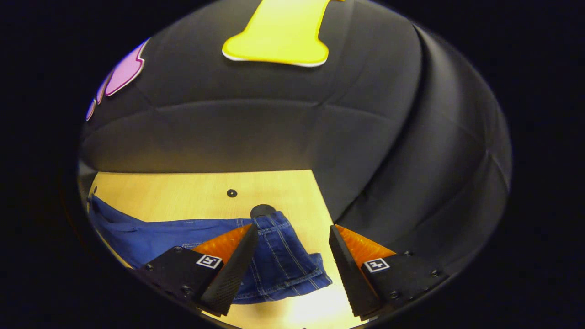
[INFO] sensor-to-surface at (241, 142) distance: 27.5 cm.
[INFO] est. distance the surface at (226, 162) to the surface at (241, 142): 7.5 cm.
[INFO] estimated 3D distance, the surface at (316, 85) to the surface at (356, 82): 8.5 cm.
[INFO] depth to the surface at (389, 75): 20.5 cm.
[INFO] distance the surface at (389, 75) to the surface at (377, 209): 49.4 cm.
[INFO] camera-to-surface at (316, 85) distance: 21.0 cm.
